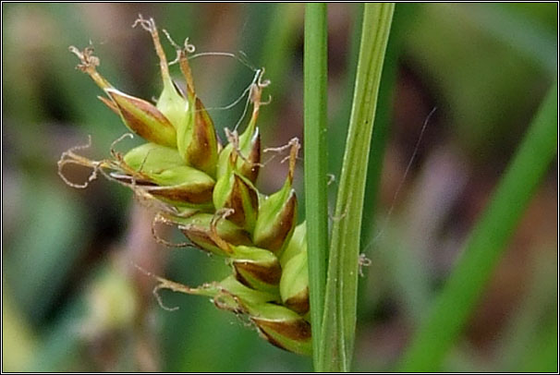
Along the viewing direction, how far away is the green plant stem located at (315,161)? 0.053 metres
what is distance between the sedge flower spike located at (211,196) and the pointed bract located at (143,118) 0.004 metres
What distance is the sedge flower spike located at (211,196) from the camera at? 0.056 metres
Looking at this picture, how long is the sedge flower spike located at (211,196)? 0.015 metres
